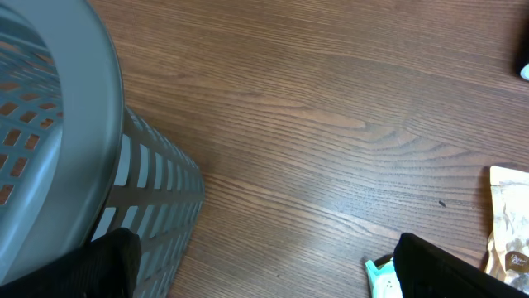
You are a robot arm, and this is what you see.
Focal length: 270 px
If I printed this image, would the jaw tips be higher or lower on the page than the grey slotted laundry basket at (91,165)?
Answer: The jaw tips are lower in the image.
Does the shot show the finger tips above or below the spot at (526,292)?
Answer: The finger tips appear above the spot at (526,292) in the shot.
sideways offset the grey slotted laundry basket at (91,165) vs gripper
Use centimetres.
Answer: About 5.1 cm to the left.
